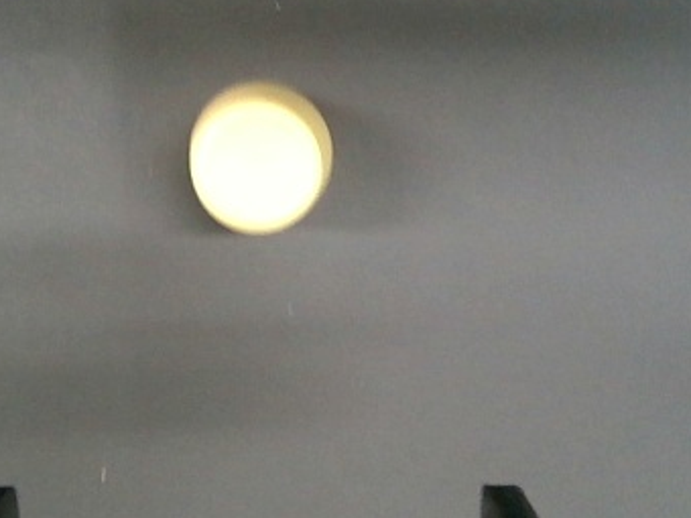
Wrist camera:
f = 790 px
The picture puts the spot at (72, 96) at a depth of 0.41 m.
From where the picture was taken, the spot at (519, 155) is about 0.43 m away.
Seen from the camera, the spot at (407, 228) lies at a depth of 0.44 m.
The straight-line distance between the spot at (586, 502) and the spot at (600, 63) is 0.25 m.
The camera sees the spot at (586, 502) at a depth of 0.48 m.
